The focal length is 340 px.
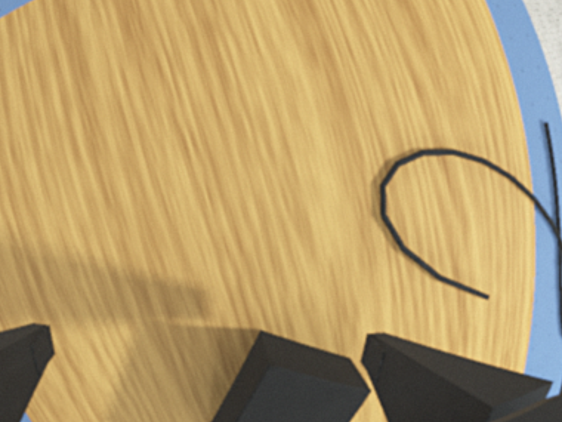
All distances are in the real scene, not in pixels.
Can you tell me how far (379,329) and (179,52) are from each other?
15.1 cm

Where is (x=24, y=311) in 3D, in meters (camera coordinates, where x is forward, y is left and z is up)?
(0.122, 0.118, -0.048)

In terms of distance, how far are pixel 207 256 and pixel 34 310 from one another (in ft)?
0.287

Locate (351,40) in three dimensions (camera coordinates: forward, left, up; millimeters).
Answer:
(134, -33, 72)

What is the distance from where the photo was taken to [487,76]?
149 mm

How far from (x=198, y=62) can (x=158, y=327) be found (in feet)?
0.369

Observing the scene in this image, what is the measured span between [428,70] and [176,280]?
0.147 meters

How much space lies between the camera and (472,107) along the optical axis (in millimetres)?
149

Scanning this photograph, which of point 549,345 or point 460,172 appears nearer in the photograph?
point 460,172

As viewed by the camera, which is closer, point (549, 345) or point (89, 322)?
point (89, 322)

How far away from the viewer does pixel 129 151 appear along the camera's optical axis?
124mm

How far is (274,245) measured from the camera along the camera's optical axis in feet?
0.455

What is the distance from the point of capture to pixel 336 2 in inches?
5.16

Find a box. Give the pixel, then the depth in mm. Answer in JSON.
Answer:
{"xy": [284, 406], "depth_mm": 118}

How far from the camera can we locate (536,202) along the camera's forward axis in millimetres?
161

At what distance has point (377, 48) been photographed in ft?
0.449

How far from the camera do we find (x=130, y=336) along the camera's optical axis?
133mm
